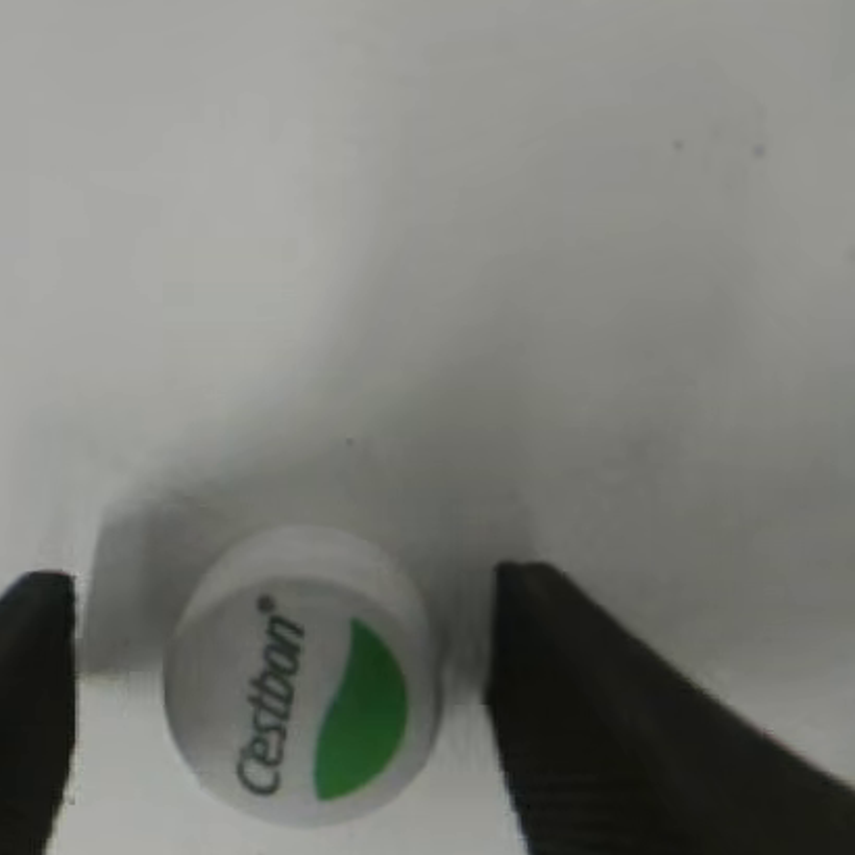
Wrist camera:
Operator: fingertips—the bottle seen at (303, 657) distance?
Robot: 1.1 centimetres
